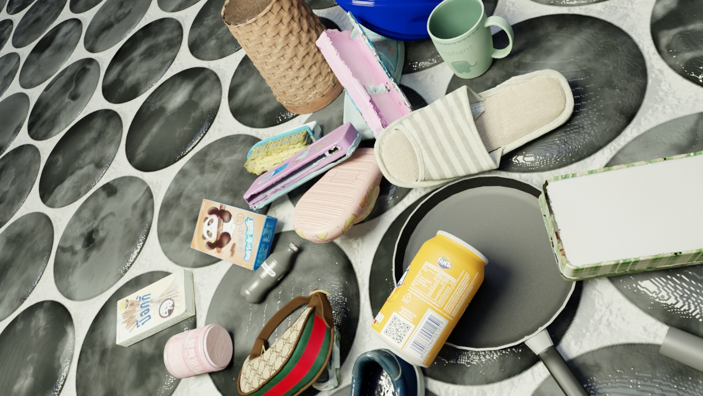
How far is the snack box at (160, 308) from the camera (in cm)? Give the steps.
Edge pixels: (116, 326), (193, 289)
Actual size: about 14.5 cm
Size in the image = sqrt((193 - 116)^2 + (326 - 289)^2) = 85 px
Focal length: about 500 px
Depth = focal length * actual size / size in the image = 500 * 14.5 / 85 = 85.3 cm
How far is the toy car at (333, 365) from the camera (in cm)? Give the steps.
Edge pixels: (338, 329), (315, 389)
Actual size: about 8.5 cm
Size in the image = sqrt((338 - 315)^2 + (389 - 329)^2) = 64 px
Depth = focal length * actual size / size in the image = 500 * 8.5 / 64 = 66.4 cm
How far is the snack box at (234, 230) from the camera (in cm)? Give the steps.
Edge pixels: (195, 225), (271, 246)
Actual size: about 12.8 cm
Size in the image = sqrt((271 - 195)^2 + (246 - 225)^2) = 79 px
Depth = focal length * actual size / size in the image = 500 * 12.8 / 79 = 81.0 cm
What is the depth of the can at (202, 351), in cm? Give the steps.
Edge pixels: (163, 358), (232, 344)
Actual size: about 10.4 cm
Size in the image = sqrt((232 - 163)^2 + (358 - 344)^2) = 70 px
Depth = focal length * actual size / size in the image = 500 * 10.4 / 70 = 74.3 cm
